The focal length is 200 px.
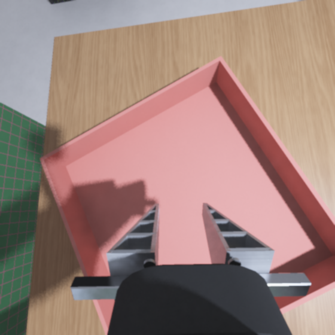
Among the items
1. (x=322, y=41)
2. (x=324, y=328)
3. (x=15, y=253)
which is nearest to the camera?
(x=324, y=328)

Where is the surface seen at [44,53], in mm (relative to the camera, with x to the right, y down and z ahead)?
(-663, -614, 1104)

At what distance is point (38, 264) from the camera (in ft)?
0.90

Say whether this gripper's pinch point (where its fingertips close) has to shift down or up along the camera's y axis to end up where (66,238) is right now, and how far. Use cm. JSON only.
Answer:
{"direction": "down", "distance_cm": 6.7}

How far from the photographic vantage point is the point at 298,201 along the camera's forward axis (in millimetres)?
238

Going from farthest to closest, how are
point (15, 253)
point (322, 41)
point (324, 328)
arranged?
point (15, 253) → point (322, 41) → point (324, 328)

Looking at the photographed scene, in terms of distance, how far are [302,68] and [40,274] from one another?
442 mm

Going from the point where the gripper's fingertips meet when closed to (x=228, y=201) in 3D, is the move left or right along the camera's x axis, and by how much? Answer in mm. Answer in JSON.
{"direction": "right", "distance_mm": 66}

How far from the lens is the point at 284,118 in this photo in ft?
0.86

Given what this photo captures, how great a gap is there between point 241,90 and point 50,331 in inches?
14.69

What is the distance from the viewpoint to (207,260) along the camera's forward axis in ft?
0.80

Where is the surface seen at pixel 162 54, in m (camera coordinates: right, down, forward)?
(-0.008, -0.170, 0.306)

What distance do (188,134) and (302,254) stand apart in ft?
0.64

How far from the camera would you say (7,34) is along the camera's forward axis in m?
1.17

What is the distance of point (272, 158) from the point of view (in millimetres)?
245

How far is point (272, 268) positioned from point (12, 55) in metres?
1.52

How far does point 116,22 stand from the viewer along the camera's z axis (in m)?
1.07

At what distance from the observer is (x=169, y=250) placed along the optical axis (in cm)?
25.2

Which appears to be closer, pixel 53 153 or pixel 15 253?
pixel 53 153

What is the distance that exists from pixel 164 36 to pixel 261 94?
0.17 m

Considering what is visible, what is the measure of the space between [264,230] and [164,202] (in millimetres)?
124

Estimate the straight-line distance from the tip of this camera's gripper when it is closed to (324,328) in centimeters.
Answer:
22.4

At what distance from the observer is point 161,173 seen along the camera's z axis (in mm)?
270

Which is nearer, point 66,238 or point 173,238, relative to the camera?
point 173,238

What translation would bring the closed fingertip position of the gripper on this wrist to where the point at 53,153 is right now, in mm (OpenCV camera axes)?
(-148, -46, 105)

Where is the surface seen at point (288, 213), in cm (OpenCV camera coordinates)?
(14.1, 5.4, 24.0)
